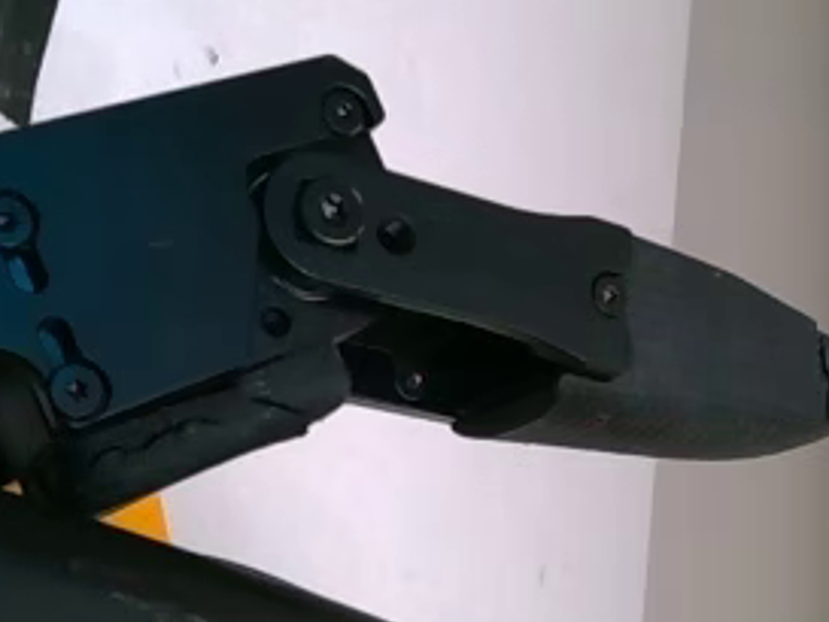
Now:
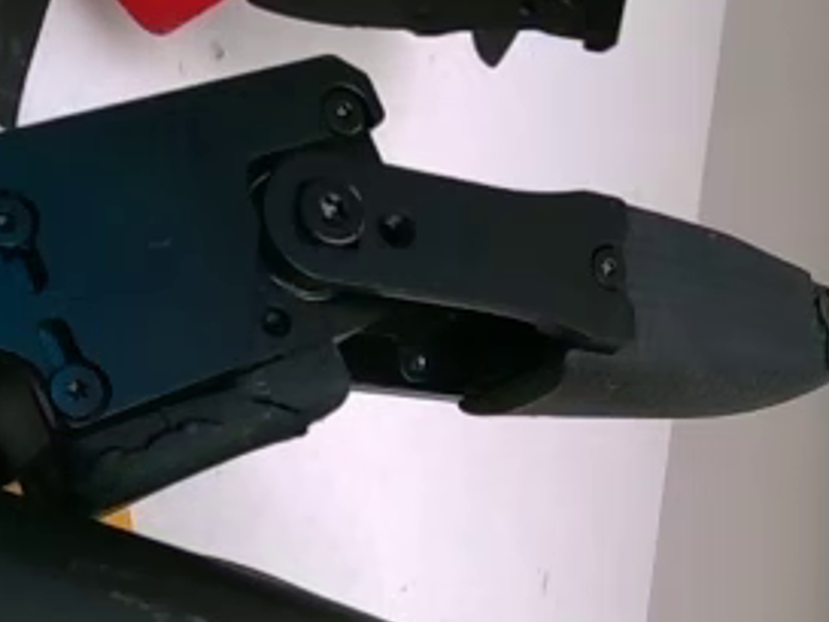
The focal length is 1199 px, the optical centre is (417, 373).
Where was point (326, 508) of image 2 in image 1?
[328, 496]
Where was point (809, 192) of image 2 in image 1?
[781, 192]
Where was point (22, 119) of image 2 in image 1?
[34, 117]
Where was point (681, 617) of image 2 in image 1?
[674, 610]
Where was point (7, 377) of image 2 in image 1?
on the gripper
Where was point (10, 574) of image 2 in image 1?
on the gripper
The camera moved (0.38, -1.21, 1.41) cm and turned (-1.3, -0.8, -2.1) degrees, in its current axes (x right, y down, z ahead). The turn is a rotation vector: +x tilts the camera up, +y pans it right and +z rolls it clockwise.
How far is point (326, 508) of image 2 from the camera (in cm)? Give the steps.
Same point in image 1: (328, 496)
Lens distortion: small
Without the rotation = (328, 496) rotated by (1.3, 0.8, 2.1) degrees = (341, 465)
Parallax in y = 465 − 508 = -43 px
Pixels from centre = 465 − 373 = 92 px
Depth = (focal length × move down − pixels from centre × move ahead) / parallax = (1199 × (-1.21) − 92 × 1.41) / (-43) = (-1450.79 − 129.72) / (-43) = -1580.51 / (-43) = 36.8 cm
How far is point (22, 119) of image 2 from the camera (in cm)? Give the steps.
Same point in image 1: (34, 117)
Lens distortion: small
Without the rotation = (34, 117) rotated by (1.3, 0.8, 2.1) degrees = (61, 76)
Parallax in y = 76 − 119 = -43 px
Pixels from centre = 76 − 373 = -297 px
Depth = (focal length × move down − pixels from centre × move ahead) / parallax = (1199 × (-1.21) − (-297) × 1.41) / (-43) = (-1450.79 − (-418.77)) / (-43) = -1032.02 / (-43) = 24.0 cm
